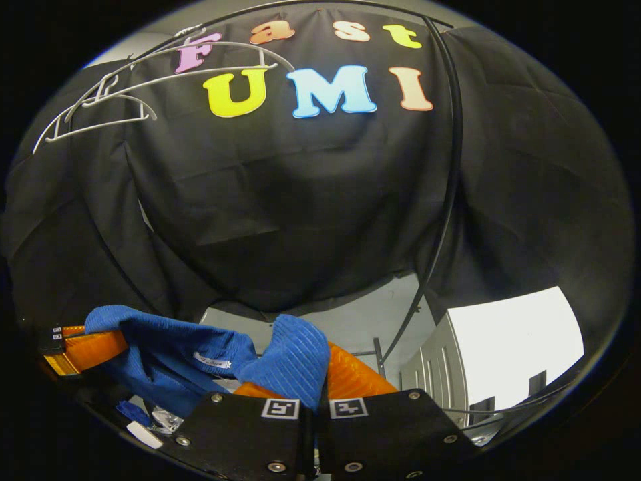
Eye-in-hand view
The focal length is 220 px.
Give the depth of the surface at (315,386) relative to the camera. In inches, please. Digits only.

3.2

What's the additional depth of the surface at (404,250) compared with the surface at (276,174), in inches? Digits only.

14.6

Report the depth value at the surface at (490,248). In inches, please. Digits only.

29.7

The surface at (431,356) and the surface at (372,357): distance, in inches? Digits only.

22.1

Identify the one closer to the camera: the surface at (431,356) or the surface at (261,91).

surface at (431,356)

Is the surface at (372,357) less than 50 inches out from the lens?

Yep.

